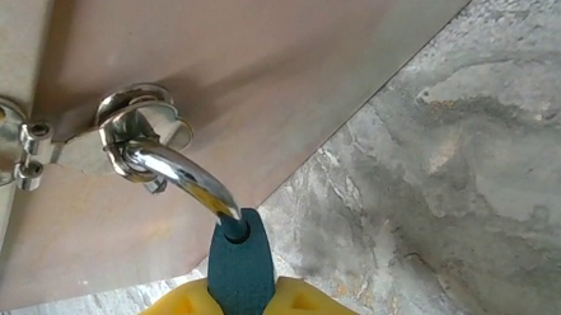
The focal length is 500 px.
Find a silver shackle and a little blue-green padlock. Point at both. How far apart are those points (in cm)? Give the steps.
Silver shackle: pixel (192, 175), depth ≈ 7.7 cm
Little blue-green padlock: pixel (241, 255), depth ≈ 8.9 cm
Gap in the image plane ≈ 1.7 cm
Depth gap = 8.9 − 7.7 = 1.2 cm
Distance = √(gap in the image plane² + depth gap²) = √(1.7² + 1.2²) = 2.1 cm
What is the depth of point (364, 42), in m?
0.087
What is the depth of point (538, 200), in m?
0.079
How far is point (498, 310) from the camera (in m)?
0.085
